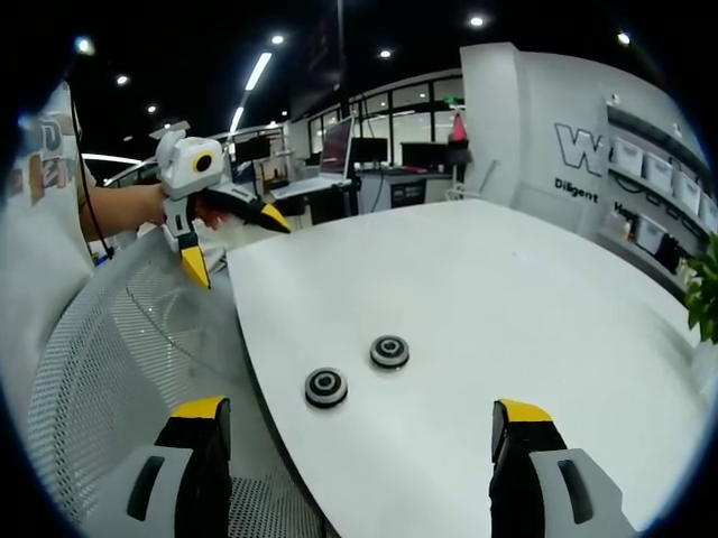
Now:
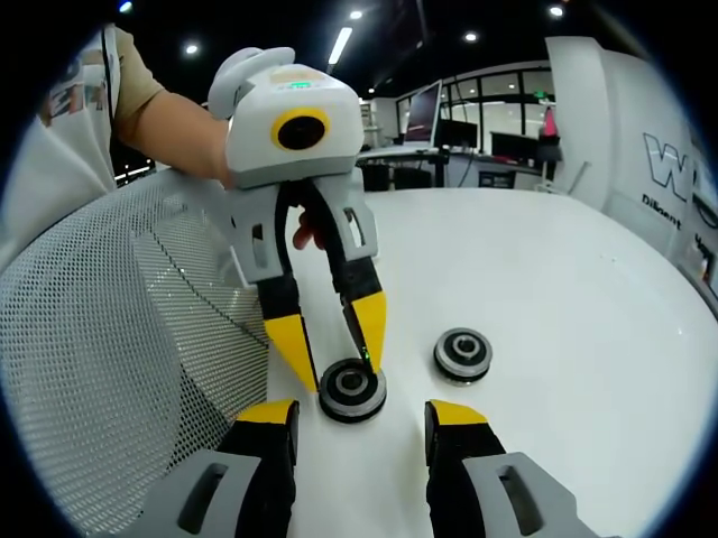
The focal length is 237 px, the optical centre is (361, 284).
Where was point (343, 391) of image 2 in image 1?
[321, 388]
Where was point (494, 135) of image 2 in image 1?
[404, 145]
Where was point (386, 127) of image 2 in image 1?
[298, 149]
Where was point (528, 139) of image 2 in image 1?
[438, 145]
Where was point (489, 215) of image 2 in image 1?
[399, 237]
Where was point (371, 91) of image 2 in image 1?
[285, 113]
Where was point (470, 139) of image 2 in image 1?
[381, 154]
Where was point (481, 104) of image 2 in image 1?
[391, 116]
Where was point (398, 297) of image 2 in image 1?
[337, 321]
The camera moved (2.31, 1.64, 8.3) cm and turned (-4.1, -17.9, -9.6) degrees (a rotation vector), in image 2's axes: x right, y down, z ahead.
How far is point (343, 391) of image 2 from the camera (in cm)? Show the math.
Match in image 1: (321, 388)
Lens distortion: too large to triangulate
Estimated depth: about 13.1 cm
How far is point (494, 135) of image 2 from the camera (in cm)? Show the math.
Match in image 1: (404, 145)
Lens distortion: too large to triangulate
Estimated depth: about 206.0 cm
